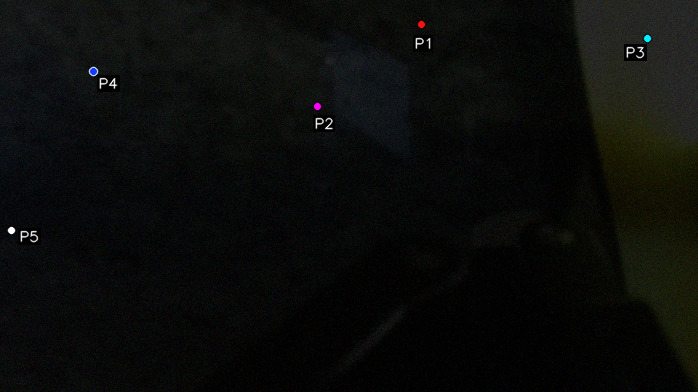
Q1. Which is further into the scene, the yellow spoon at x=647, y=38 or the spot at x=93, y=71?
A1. spot at x=93, y=71

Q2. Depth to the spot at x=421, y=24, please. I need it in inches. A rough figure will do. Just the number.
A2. 6

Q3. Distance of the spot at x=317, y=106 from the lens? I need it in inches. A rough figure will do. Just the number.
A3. 7

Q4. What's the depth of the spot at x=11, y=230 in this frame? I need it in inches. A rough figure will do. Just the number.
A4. 7

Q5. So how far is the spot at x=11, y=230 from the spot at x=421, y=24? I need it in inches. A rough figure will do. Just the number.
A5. 3

